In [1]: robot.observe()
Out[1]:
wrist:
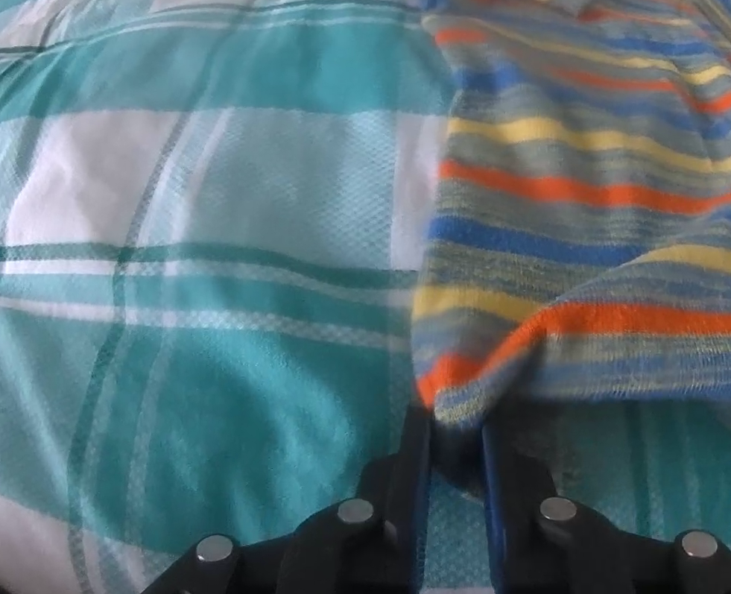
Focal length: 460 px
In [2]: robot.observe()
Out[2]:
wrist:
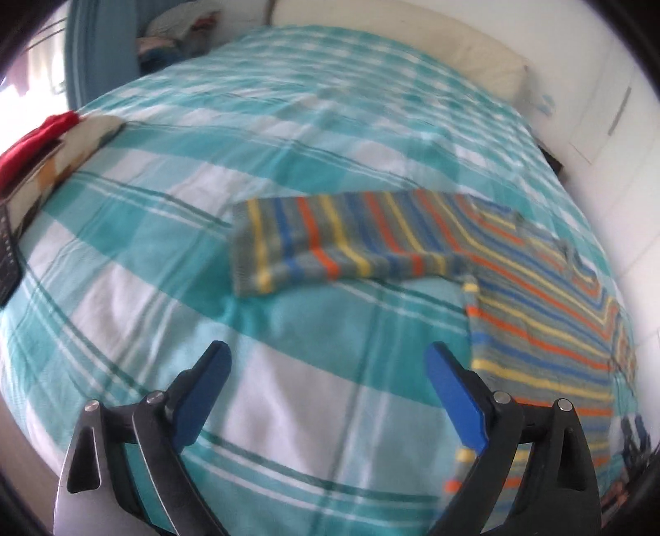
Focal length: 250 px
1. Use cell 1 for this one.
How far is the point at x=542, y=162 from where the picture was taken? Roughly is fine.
16cm
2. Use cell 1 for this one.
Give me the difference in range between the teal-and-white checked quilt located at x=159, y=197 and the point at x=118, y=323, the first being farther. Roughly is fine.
2cm
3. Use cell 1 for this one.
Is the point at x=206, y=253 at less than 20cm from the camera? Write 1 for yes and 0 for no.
1
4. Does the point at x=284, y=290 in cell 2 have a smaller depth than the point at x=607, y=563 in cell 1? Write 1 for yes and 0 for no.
0
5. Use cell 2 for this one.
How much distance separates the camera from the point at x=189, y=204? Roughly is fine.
24cm
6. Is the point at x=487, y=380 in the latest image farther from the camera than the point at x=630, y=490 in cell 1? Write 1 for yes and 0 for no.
1
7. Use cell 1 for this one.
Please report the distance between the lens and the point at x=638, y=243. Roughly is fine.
15cm
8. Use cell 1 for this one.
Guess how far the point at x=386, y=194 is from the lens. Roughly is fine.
16cm
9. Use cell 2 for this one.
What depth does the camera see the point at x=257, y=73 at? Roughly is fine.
61cm
